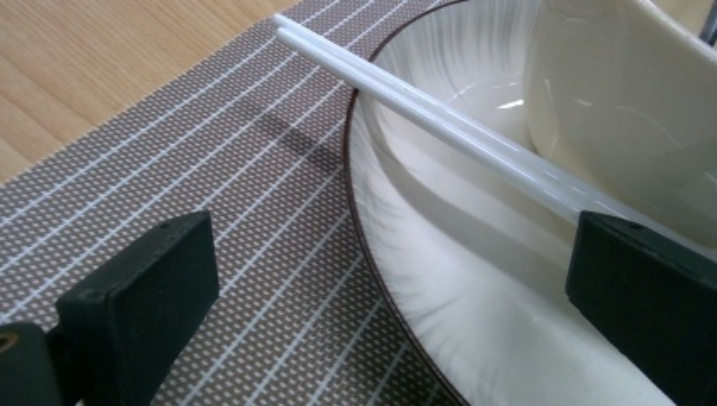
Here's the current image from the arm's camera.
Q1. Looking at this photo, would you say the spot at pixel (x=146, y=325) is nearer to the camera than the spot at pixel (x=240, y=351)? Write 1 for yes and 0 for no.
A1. 1

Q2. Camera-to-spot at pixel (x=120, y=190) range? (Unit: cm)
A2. 11.8

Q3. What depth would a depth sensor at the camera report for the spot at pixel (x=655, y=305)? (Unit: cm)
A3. 6.6

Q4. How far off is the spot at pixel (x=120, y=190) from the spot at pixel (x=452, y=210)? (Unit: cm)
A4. 10.8

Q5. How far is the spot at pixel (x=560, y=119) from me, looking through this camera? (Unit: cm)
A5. 10.1

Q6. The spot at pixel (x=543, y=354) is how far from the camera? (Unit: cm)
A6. 10.1

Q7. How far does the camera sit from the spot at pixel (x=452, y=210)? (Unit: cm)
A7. 12.1

